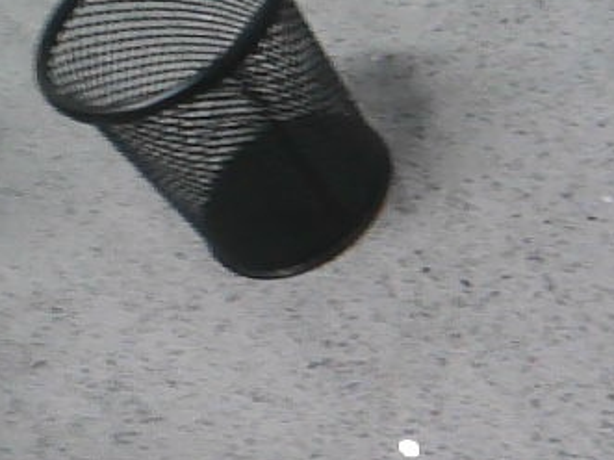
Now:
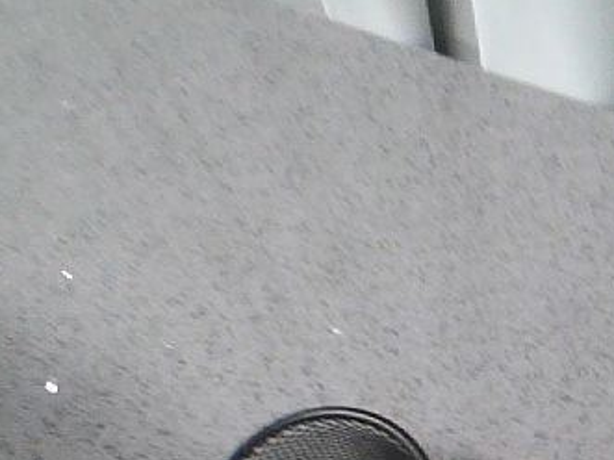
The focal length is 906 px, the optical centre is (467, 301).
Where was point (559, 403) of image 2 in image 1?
out of view
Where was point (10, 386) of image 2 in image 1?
out of view
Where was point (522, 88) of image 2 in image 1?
out of view
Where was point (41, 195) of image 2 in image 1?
out of view
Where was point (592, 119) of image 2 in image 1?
out of view
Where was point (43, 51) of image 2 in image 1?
out of view
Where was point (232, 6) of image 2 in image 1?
out of view
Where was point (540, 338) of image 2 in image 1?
out of view
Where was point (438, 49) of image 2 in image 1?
out of view
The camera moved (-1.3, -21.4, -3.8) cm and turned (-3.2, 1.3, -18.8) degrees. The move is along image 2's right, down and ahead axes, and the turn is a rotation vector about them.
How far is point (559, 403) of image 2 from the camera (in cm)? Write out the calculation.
In image 1: out of view, so can't triangulate
Depth ~ 44.3 cm
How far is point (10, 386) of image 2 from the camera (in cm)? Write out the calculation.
In image 1: out of view, so can't triangulate
Depth ~ 47.9 cm
